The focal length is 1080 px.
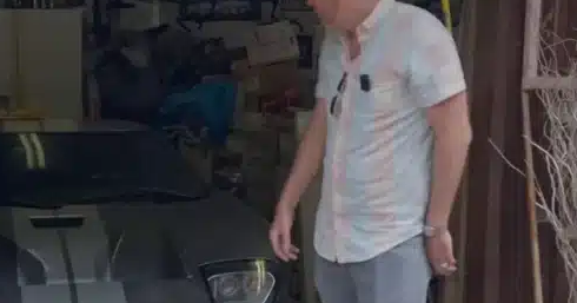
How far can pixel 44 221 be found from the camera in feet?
14.4

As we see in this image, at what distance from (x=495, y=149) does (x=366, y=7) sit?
820 millimetres

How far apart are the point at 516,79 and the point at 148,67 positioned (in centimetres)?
584

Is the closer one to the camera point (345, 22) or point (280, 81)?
point (345, 22)

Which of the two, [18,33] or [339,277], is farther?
[18,33]

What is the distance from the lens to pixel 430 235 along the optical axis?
302 cm

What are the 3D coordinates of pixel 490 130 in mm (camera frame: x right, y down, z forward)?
(653, -68, 3614)

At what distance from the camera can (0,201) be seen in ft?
15.0

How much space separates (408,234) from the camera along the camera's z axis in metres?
3.00

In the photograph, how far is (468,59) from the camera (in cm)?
364

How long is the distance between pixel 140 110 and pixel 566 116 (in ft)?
18.3

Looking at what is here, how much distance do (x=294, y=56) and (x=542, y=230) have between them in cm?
466

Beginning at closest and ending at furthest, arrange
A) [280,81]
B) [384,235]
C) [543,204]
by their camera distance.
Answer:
[384,235]
[543,204]
[280,81]

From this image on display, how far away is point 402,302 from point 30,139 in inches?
101

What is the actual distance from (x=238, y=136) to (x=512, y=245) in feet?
13.7

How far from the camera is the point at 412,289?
9.86 feet

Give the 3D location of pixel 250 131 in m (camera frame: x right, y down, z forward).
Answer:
(-0.27, -0.14, 7.59)

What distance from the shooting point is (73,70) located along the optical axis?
8374mm

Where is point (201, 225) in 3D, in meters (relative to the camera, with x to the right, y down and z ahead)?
(-0.36, 0.31, 4.51)

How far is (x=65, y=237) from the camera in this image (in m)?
4.28

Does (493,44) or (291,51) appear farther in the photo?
(291,51)

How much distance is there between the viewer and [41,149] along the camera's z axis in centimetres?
494

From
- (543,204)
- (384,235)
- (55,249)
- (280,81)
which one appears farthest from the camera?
(280,81)
